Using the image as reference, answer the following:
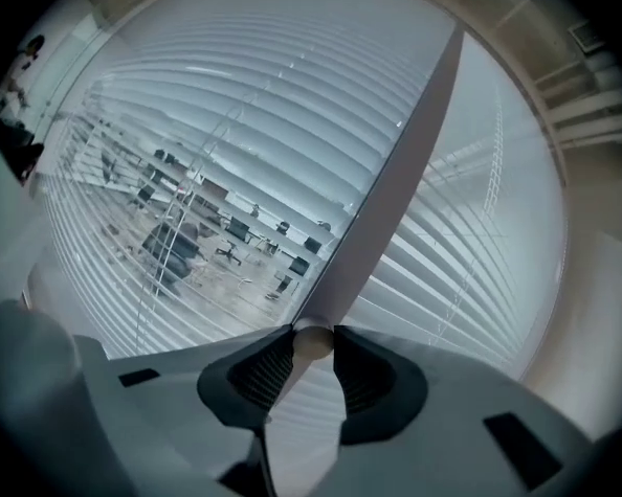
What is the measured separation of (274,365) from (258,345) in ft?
0.08

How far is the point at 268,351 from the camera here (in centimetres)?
8.0

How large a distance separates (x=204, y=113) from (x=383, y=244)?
24.4 cm

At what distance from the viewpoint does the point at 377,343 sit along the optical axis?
3.07 inches

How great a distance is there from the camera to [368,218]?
121 millimetres

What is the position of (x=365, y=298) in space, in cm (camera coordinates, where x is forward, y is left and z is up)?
(15.7, -5.7, -5.3)

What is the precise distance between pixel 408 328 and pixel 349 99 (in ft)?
0.92

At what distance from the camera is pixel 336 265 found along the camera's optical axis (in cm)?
12.2

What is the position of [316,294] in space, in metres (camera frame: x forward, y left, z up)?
(0.122, -0.005, -0.036)

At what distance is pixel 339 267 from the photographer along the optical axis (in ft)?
0.40

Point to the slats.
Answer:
[236, 135]

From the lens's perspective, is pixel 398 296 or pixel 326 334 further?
pixel 398 296

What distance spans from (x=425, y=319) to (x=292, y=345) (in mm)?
176

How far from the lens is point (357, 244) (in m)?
0.12

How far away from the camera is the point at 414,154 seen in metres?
0.12

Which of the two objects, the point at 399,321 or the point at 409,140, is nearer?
the point at 409,140

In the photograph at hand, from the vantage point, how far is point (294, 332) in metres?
0.10

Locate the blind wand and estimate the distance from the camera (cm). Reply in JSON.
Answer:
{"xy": [313, 340], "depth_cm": 10.3}
